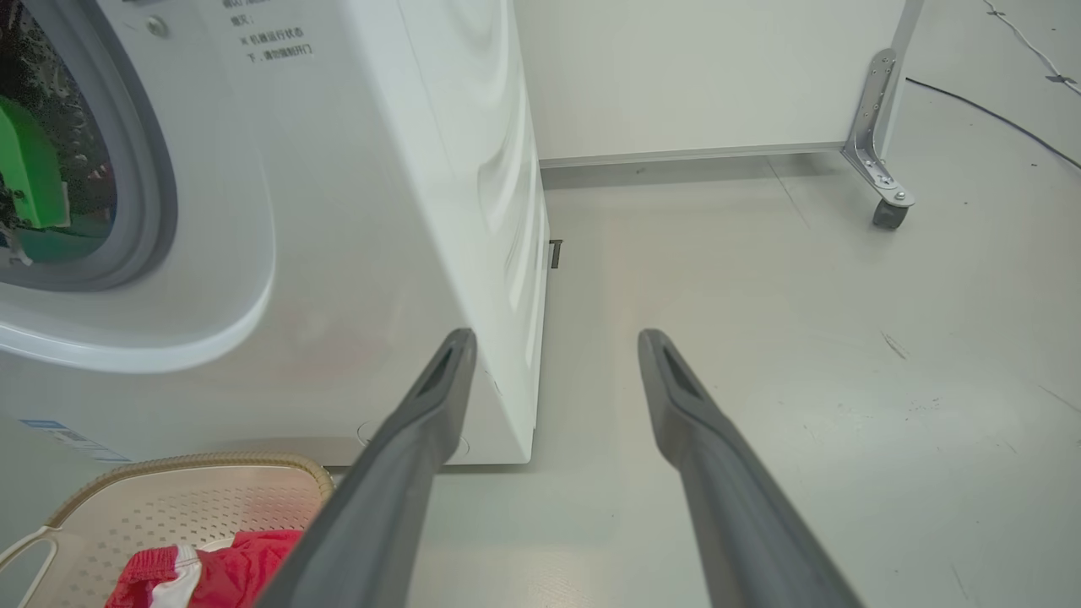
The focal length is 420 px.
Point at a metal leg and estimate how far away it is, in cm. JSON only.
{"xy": [872, 116], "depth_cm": 67.0}
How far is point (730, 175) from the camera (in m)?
0.806
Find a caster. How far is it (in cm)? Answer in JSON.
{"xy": [891, 214], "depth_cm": 61.5}
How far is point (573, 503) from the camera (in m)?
0.412
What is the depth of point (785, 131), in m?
0.713
